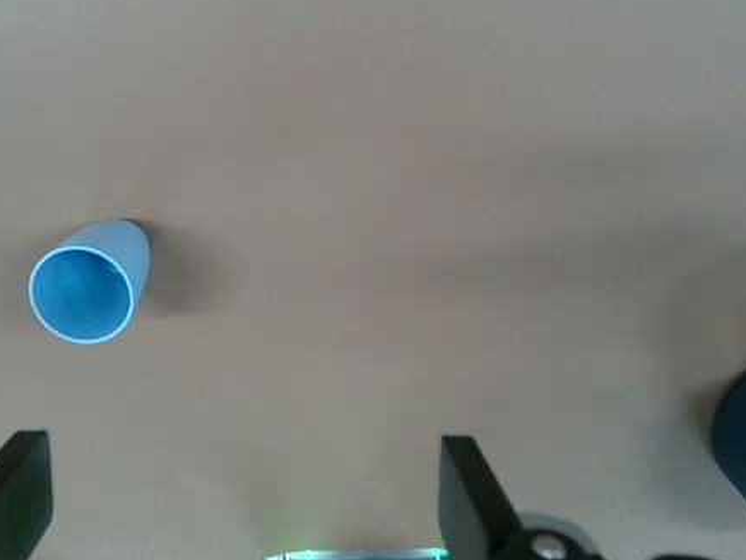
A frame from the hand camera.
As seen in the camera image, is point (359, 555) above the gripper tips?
no

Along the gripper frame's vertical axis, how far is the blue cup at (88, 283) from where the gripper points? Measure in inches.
1.8 inches down

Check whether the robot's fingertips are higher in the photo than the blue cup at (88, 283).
no

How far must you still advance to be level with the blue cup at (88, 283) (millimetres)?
approx. 387 millimetres

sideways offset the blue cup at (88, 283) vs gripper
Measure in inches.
6.2 inches to the left

